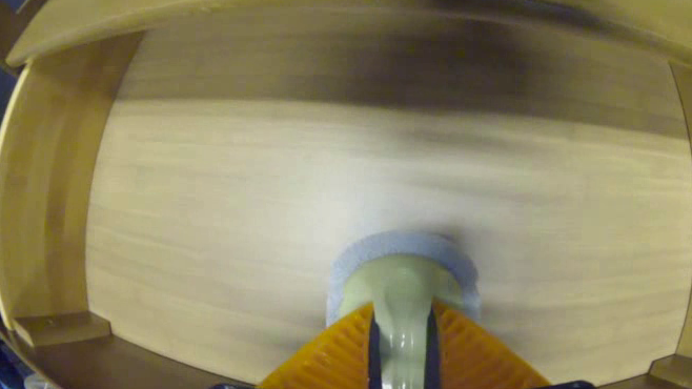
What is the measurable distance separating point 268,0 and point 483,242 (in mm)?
153

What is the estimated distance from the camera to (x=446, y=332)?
10.7 cm

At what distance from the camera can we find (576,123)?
0.154m

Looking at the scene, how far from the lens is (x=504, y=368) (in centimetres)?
7.8

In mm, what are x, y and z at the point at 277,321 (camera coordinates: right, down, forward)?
(-39, 76, 164)

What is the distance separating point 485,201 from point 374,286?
0.072 metres

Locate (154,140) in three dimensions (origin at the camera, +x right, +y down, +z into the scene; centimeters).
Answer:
(-12.7, -3.7, 19.1)

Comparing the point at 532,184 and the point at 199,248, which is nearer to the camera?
the point at 532,184

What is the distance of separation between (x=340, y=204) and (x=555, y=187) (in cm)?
11.2

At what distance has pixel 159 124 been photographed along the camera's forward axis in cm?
19.2

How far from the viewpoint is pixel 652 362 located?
0.123m

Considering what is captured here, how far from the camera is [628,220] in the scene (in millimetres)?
141

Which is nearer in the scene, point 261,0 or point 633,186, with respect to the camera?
point 261,0

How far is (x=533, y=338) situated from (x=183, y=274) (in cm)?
19.7

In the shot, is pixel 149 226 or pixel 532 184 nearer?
pixel 532 184

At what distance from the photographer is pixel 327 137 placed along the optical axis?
0.174 metres

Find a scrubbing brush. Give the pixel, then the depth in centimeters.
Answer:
(402, 292), 13.2 centimeters

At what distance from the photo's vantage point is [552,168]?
0.153m
